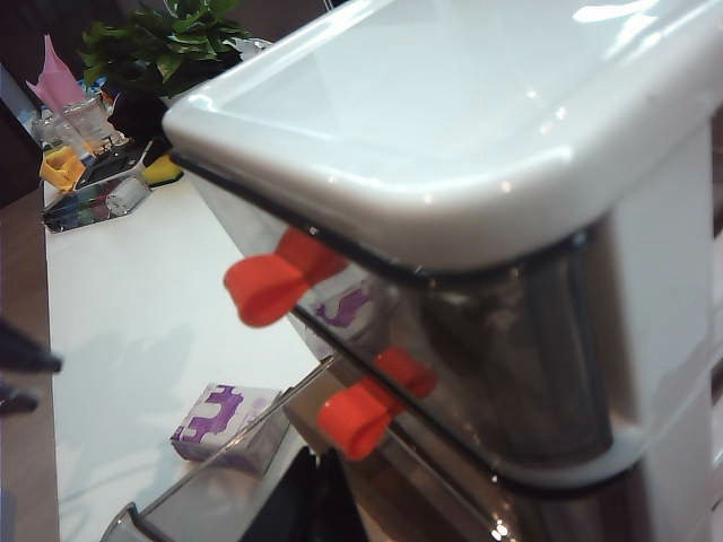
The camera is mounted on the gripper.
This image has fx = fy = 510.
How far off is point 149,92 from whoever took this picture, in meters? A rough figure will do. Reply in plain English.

Looking through the camera, point 149,92 is about 0.84 m away.

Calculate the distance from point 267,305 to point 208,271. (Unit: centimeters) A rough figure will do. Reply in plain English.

Point 267,305 and point 208,271 sit about 53 cm from each other.

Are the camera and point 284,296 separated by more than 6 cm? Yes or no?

Yes

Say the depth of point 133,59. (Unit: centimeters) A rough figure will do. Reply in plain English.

From where the picture was taken, point 133,59 is about 81 cm away.

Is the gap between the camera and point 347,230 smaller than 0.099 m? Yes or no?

Yes

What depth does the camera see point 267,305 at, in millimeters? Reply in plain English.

The range from the camera to point 267,305 is 104 mm.

